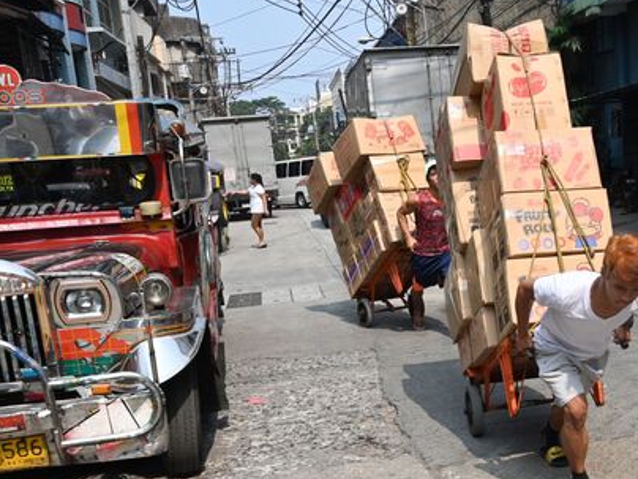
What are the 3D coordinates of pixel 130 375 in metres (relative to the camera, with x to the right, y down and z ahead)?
(-0.95, 0.68, 3.34)

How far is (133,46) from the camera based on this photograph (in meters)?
19.8

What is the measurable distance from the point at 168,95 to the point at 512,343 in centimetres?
4728

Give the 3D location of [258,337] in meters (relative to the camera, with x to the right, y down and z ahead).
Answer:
(-0.68, 1.09, 7.47)

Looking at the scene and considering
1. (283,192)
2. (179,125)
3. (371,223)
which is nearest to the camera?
(179,125)

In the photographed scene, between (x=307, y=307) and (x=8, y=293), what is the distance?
577 cm

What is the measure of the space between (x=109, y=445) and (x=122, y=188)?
84.0 inches

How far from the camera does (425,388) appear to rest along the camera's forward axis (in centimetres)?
532

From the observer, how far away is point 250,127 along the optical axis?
2497 cm

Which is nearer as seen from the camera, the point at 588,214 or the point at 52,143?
the point at 588,214

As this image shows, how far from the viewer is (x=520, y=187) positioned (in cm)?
374

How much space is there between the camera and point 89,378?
331 cm

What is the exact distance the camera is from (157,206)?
4.87 meters

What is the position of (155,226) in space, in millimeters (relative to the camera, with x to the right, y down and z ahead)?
(-1216, -94, 4940)

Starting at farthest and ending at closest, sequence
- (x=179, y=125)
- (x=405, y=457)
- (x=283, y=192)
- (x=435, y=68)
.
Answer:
(x=283, y=192) > (x=435, y=68) > (x=179, y=125) > (x=405, y=457)

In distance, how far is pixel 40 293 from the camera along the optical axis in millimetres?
3469

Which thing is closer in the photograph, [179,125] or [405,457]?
[405,457]

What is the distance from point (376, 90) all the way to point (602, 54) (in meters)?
8.64

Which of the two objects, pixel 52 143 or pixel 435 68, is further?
pixel 435 68

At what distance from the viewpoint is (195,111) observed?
44.0m

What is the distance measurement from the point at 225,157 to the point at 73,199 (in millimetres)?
20610

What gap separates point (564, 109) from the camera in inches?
156

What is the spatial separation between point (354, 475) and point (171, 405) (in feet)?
3.67
